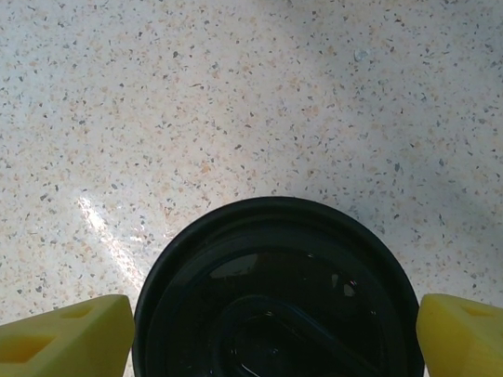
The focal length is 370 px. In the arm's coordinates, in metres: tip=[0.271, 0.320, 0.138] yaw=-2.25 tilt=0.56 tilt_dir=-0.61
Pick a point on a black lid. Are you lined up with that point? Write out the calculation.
Black lid: pixel (274, 296)
Where the gripper would land: (275, 305)
Error right in the image ≈ 0.000 m
Error up in the image ≈ 0.002 m
Image right, in the arm's axes = (cos(yaw), sin(yaw)) = (cos(-2.25), sin(-2.25)) = (-0.628, -0.778)
Image up, in the arm's axes = (-sin(yaw), cos(yaw)) = (0.778, -0.628)
Move = error right × image right + error up × image up = 0.000 × (-0.628, -0.778) + 0.002 × (0.778, -0.628) = (0.002, -0.001) m
Goal = tip + move = (0.271, 0.320) + (0.002, -0.001) = (0.273, 0.319) m
Distance to move = √(0.002² + (-0.001)²) = 0.002 m
Lined up (within 0.02 m)? 0.002 < 0.02, so yes
